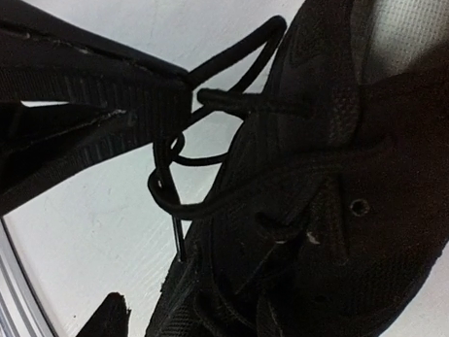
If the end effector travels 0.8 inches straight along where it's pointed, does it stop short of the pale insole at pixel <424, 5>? yep
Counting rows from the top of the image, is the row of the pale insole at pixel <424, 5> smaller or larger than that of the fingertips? smaller
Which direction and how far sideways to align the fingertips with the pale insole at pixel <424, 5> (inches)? 3.4 inches to the right
